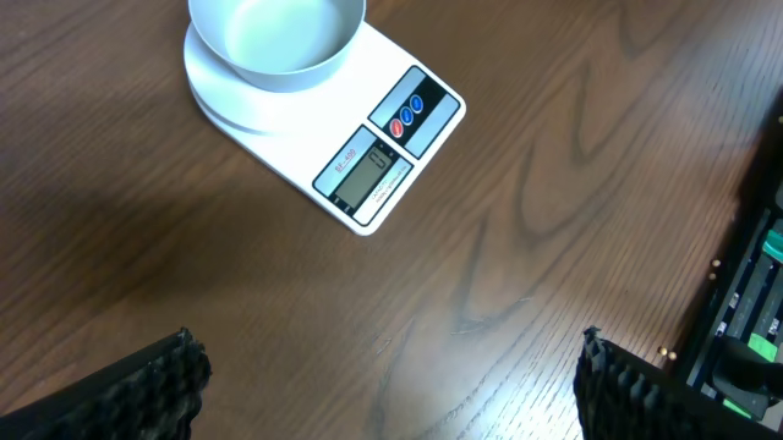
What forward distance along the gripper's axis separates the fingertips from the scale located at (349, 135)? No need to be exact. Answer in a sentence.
The gripper's remaining advance to be level with the scale located at (349, 135) is 0.25 meters.
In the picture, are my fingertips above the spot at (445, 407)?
Yes.
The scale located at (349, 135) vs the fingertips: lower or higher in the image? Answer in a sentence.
The scale located at (349, 135) is higher in the image.
